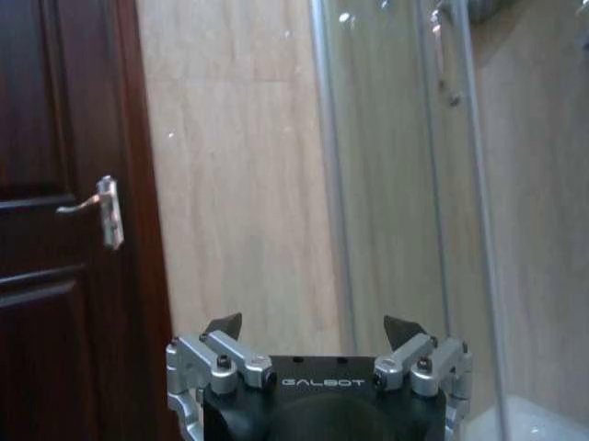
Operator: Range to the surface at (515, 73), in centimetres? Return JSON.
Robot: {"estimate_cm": 117.3}
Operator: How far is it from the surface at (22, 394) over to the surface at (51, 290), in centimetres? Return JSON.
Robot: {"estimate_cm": 19.0}
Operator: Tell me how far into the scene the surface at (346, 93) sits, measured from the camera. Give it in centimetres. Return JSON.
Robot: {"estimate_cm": 93.0}
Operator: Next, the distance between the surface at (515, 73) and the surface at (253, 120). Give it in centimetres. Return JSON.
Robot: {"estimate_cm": 107.1}
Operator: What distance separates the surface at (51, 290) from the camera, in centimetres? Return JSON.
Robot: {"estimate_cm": 73.3}
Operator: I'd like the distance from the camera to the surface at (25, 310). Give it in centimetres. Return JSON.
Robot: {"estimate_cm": 71.2}
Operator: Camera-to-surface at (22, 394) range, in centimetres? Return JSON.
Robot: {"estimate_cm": 71.3}
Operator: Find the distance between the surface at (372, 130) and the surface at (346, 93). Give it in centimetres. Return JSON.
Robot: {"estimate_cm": 12.4}
